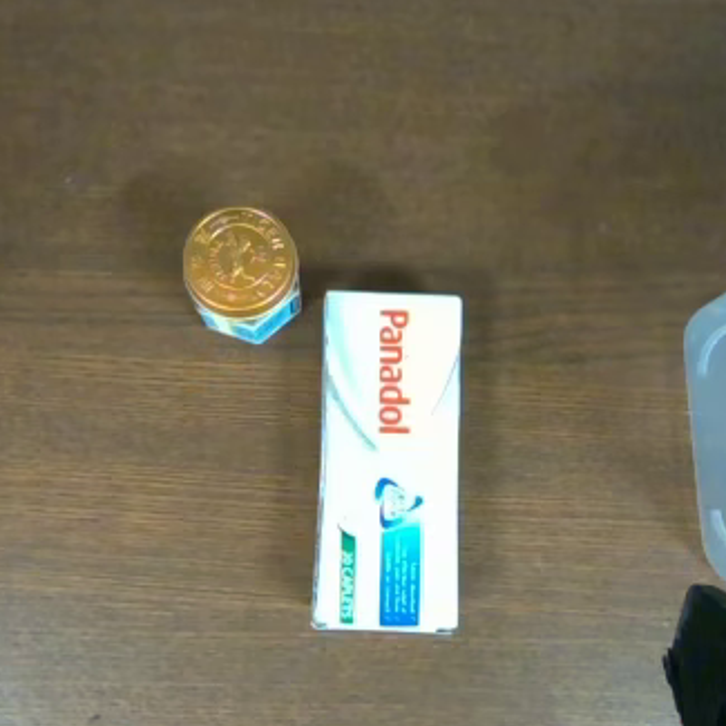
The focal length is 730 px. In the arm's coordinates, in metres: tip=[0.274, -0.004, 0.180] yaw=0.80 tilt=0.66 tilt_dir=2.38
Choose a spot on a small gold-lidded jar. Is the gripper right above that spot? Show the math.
Small gold-lidded jar: at (240, 255)
Spot straight below the gripper: (325, 563)
Offset right in the image ~ -0.030 m
Offset up in the image ~ 0.103 m
Image right, in the arm's axes = (cos(yaw), sin(yaw)) = (cos(0.80), sin(0.80)) = (0.697, 0.717)
Image up, in the arm's axes = (-sin(yaw), cos(yaw)) = (-0.717, 0.697)
Move = offset right * image right + offset up * image up = -0.030 * (0.697, 0.717) + 0.103 * (-0.717, 0.697) = (-0.095, 0.050) m
Target = tip + move = (0.274, -0.004) + (-0.095, 0.050) = (0.179, 0.046) m
Distance to move = sqrt((-0.095)**2 + 0.050**2) = 0.107 m
Lined up (within 0.02 m)? 0.107 >= 0.02, so no
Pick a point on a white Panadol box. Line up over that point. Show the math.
White Panadol box: at (387, 528)
Spot straight below the gripper: (325, 563)
Offset right in the image ~ 0.021 m
Offset up in the image ~ 0.012 m
Image right, in the arm's axes = (cos(yaw), sin(yaw)) = (cos(0.80), sin(0.80)) = (0.697, 0.717)
Image up, in the arm's axes = (-sin(yaw), cos(yaw)) = (-0.717, 0.697)
Move = offset right * image right + offset up * image up = 0.021 * (0.697, 0.717) + 0.012 * (-0.717, 0.697) = (0.006, 0.023) m
Target = tip + move = (0.274, -0.004) + (0.006, 0.023) = (0.280, 0.019) m
Distance to move = sqrt(0.006**2 + 0.023**2) = 0.024 m
Lined up to begin with (within 0.02 m)? 0.024 >= 0.02, so no
